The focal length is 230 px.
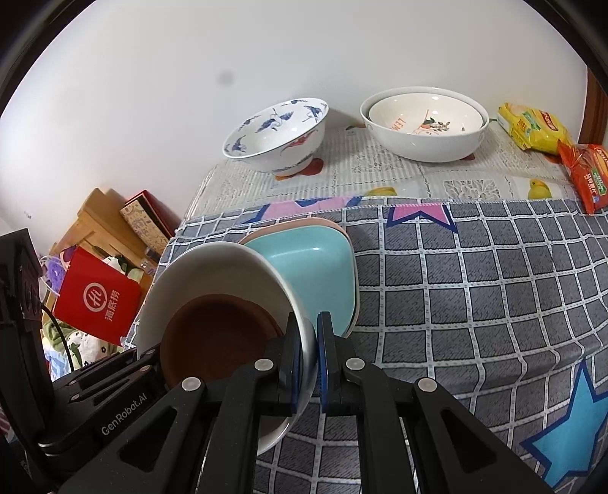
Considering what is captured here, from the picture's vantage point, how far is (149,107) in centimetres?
36.0

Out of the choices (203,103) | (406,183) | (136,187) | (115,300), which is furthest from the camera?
(136,187)

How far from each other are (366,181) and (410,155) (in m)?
0.072

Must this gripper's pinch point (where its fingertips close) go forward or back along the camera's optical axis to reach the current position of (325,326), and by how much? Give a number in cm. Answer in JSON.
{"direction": "back", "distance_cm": 2.6}

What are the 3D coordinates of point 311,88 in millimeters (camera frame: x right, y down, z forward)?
(4, -311, 346)

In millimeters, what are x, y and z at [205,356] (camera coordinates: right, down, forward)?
(-58, 55, 115)

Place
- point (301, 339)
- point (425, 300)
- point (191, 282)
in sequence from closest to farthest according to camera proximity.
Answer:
1. point (301, 339)
2. point (191, 282)
3. point (425, 300)

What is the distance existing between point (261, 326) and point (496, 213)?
0.277 metres

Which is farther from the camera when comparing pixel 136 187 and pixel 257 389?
pixel 136 187

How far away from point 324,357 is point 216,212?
355 mm

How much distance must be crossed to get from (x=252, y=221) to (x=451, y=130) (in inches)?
13.67

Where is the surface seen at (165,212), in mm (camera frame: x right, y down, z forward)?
(-471, -154, 655)

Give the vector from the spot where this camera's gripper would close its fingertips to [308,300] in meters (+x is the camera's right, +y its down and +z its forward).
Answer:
(-0.001, 0.003, 0.095)

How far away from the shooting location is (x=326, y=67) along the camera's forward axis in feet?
1.007

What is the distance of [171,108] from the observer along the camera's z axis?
375mm

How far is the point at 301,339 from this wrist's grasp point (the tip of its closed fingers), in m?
0.035

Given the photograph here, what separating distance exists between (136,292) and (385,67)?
2.900ft

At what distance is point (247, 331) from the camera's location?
0.120 meters

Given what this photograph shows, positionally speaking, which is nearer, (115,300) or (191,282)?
(191,282)

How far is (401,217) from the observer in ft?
0.808

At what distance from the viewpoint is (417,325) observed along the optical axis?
186mm

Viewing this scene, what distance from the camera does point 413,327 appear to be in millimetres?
187

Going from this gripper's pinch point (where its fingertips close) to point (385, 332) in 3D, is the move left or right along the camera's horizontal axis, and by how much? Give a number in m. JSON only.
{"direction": "right", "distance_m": 0.067}

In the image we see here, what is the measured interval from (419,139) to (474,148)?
8.7 centimetres

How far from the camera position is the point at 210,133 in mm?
434

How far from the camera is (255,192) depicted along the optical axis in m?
0.368

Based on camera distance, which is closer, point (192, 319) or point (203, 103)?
point (192, 319)
